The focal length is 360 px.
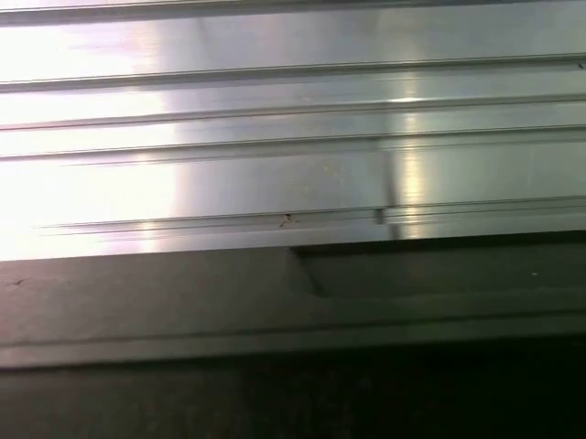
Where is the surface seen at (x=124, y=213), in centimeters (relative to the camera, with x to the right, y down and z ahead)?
(-9.6, -0.6, 20.5)

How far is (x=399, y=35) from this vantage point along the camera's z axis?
0.198 meters

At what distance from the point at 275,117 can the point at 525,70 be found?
0.143 meters

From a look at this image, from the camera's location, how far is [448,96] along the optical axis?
0.200 m

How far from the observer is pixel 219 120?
0.654ft

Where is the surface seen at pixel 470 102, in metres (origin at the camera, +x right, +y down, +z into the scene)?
(0.100, -0.068, 0.203)

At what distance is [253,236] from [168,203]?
0.170 ft

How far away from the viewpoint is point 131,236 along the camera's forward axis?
0.212 m

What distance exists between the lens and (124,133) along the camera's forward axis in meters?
0.198

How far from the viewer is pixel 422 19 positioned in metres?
0.198

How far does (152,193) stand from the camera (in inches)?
8.07

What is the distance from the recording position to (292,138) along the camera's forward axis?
0.660 feet

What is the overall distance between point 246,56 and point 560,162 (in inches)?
7.50

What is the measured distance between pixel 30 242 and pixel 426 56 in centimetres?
25.1

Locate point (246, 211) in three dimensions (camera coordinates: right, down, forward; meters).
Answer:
(-0.027, -0.007, 0.207)

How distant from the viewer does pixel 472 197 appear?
0.686 ft

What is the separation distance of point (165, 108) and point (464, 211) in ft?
0.597

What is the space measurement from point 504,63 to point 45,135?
0.851 ft
